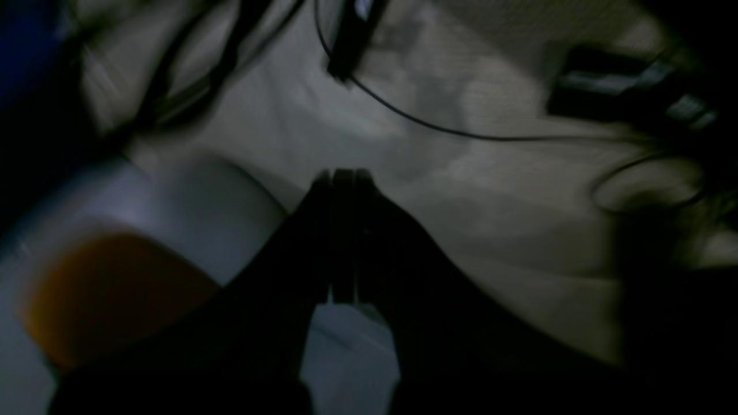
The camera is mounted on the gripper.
[INFO] the surface at (x=535, y=136) depth (cm): 18.9
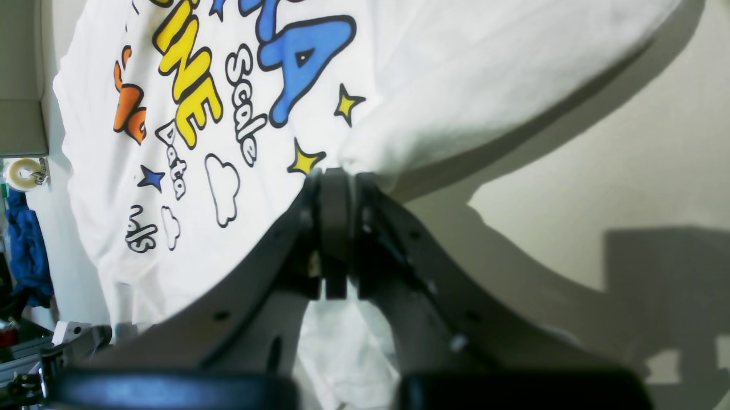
[INFO] the surface at (x=426, y=293) depth (cm): 6.6
